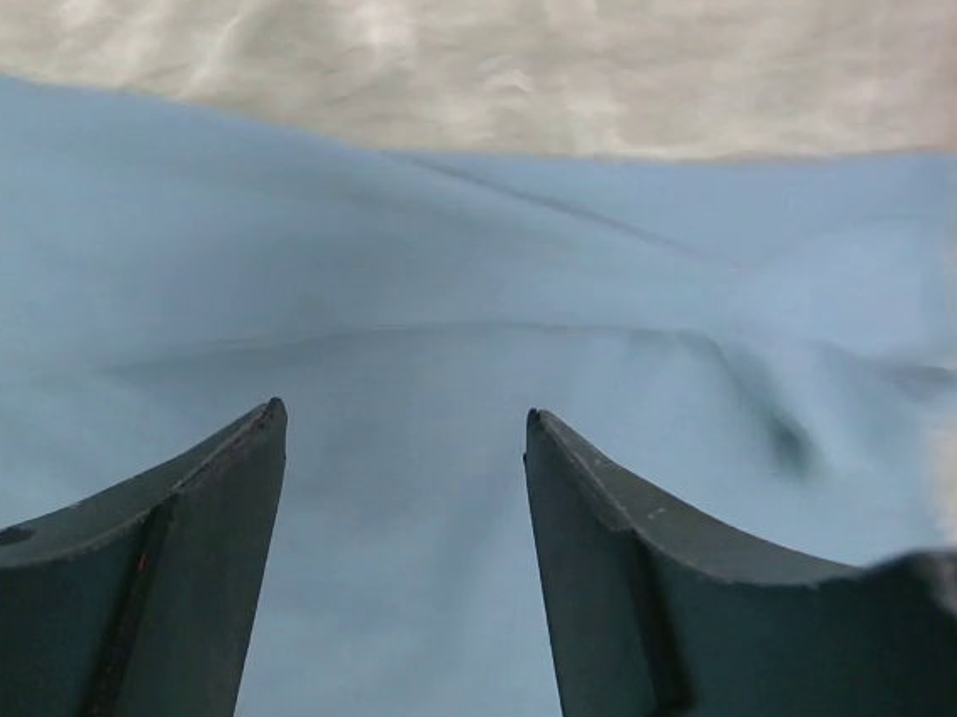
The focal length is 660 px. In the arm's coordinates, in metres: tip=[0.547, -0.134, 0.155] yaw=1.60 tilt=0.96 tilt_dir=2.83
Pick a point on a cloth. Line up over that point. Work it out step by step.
Cloth: pixel (123, 270)
Spot straight below the gripper: (274, 382)
Offset right in the picture ≈ -0.059 m
Offset up in the picture ≈ 0.045 m
Picture right, in the arm's axes = (cos(yaw), sin(yaw)) = (cos(1.60), sin(1.60)) = (-0.029, 1.000)
Picture up, in the arm's axes = (-sin(yaw), cos(yaw)) = (-1.000, -0.029)
Move = offset right × picture right + offset up × picture up = -0.059 × (-0.029, 1.000) + 0.045 × (-1.000, -0.029) = (-0.043, -0.060) m
New position = tip + move = (0.547, -0.134) + (-0.043, -0.060) = (0.504, -0.194) m
Distance to move = √((-0.043)² + (-0.060)²) = 0.074 m
Lined up before moving (within 0.02 m)? 0.074 ≥ 0.02, so no
